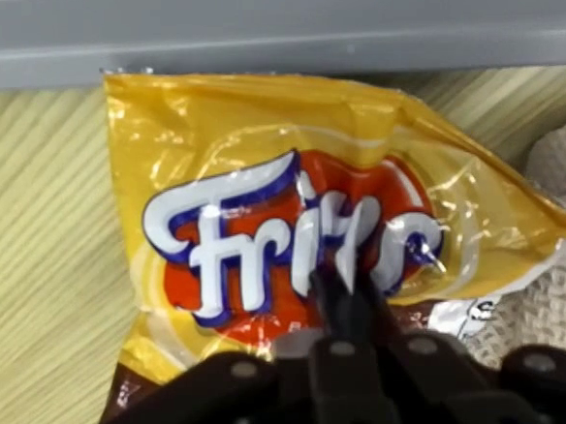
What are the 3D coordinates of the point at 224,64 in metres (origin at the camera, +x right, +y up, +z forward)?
(-0.015, 0.038, 0.181)

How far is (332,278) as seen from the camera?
6.33 inches

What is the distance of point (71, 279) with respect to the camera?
24.5 centimetres

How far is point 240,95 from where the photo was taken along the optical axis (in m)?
0.162

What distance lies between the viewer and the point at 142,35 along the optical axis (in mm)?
181

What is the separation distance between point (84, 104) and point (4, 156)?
35mm

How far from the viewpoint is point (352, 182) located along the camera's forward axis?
164mm

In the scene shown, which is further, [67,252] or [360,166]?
[67,252]

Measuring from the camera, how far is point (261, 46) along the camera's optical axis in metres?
0.179

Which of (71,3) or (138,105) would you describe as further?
(71,3)

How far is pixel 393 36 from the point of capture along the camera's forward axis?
176 mm

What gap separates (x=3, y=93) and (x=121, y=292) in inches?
3.18

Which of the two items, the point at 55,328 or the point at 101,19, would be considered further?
the point at 55,328

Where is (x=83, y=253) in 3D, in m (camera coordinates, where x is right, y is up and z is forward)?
(-0.069, -0.014, 0.239)

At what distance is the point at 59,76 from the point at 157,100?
40 millimetres

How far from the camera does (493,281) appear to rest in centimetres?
17.1
